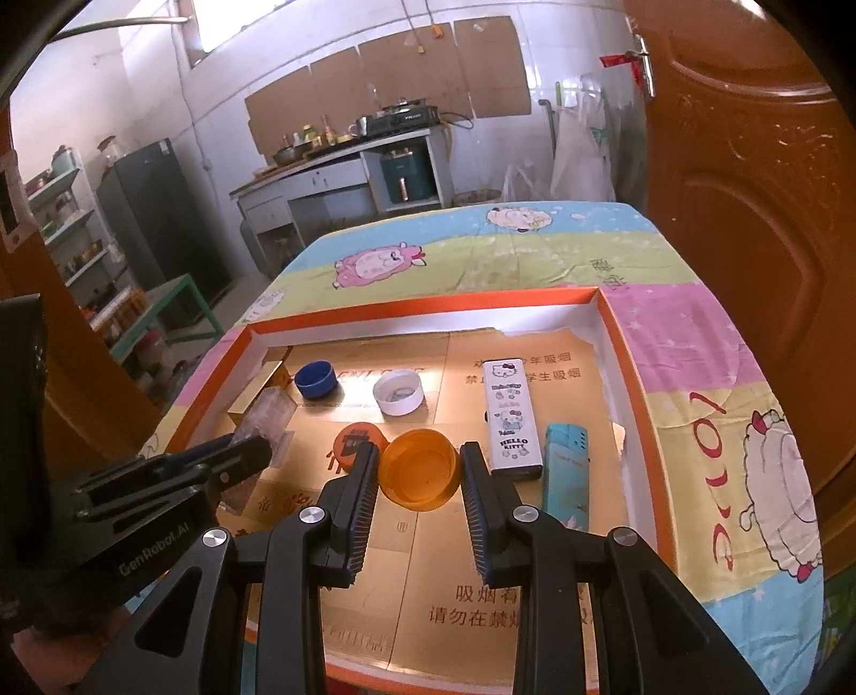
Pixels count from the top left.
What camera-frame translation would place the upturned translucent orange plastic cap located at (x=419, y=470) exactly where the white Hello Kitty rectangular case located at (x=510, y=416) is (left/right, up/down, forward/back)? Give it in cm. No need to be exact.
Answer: 5 centimetres right / 1 centimetre up / 5 centimetres forward
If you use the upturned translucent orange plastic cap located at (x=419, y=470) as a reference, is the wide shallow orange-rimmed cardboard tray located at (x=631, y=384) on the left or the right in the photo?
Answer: right
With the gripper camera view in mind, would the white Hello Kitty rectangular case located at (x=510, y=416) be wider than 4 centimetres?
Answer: no
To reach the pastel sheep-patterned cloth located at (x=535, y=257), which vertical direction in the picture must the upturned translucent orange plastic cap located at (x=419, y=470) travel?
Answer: up
